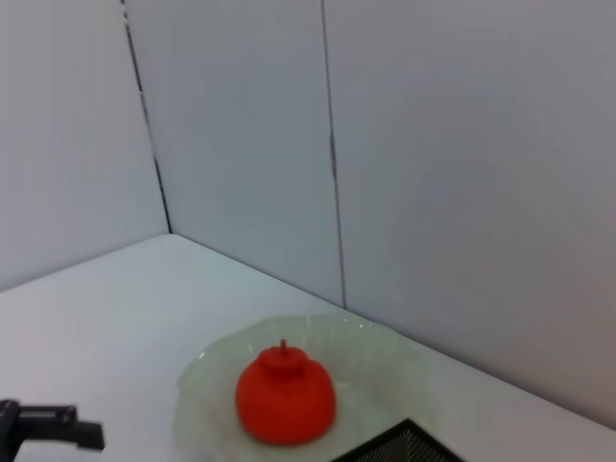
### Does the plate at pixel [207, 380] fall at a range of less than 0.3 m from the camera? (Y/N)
N

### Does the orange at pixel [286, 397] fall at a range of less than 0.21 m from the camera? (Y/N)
N

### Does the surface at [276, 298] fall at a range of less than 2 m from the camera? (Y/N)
Y

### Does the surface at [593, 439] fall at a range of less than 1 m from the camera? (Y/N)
Y

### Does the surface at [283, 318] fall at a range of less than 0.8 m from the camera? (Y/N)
Y

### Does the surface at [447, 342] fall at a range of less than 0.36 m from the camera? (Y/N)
N

